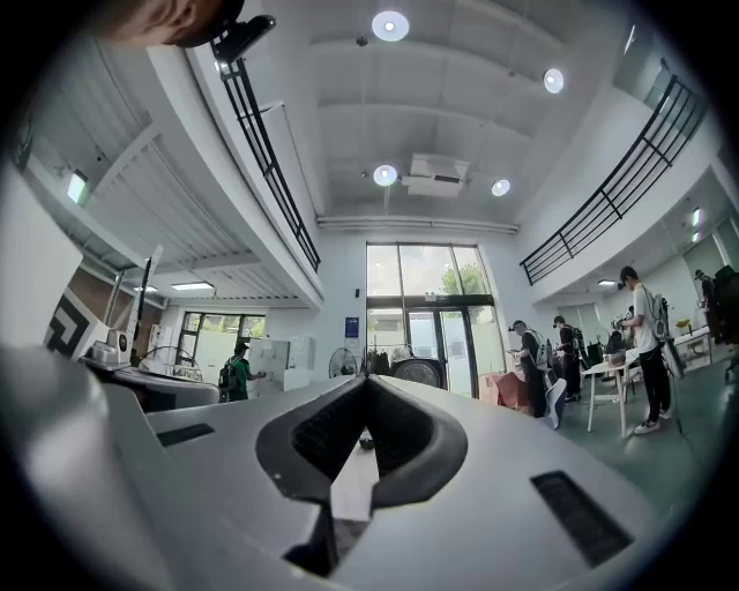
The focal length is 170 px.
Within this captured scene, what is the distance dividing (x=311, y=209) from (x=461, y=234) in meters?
4.220

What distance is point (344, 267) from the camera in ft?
14.047

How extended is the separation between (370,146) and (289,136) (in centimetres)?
184.7

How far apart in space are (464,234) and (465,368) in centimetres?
372.1

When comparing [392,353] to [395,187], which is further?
[395,187]

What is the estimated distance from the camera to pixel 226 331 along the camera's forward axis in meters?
3.871

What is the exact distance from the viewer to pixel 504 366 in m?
3.527

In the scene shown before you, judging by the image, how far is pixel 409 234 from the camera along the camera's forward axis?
4.662 metres

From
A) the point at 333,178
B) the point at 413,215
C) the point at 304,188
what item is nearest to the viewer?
the point at 304,188

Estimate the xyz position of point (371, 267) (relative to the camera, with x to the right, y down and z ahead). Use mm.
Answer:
(47, -649, 4537)

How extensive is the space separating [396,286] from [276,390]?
137.28 inches

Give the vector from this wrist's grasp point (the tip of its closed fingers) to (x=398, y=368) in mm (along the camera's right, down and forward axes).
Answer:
(148, 316, 682)

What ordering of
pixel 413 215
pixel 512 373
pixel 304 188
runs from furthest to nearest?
pixel 413 215, pixel 304 188, pixel 512 373

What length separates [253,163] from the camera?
4.001 feet

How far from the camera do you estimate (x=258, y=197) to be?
1.418 m

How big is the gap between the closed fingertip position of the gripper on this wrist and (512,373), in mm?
3102

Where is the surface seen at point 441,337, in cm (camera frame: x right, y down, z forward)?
(169.6, 107.6, 385.5)

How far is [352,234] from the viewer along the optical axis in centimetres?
471.2

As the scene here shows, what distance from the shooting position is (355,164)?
375.2 centimetres

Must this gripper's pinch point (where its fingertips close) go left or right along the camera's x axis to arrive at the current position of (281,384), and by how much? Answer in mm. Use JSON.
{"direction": "left", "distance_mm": 1639}

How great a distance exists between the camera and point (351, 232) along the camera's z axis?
473.9 cm

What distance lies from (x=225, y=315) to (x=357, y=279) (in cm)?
384.5

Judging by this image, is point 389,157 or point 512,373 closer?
point 512,373

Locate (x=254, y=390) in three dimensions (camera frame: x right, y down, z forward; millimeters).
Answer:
(-2211, 1907, 2737)

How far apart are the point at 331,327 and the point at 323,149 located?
4128 mm

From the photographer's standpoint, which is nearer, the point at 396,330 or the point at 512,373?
the point at 512,373

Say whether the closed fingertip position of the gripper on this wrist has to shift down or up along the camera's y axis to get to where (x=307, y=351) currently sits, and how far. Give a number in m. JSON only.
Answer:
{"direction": "down", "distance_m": 1.102}
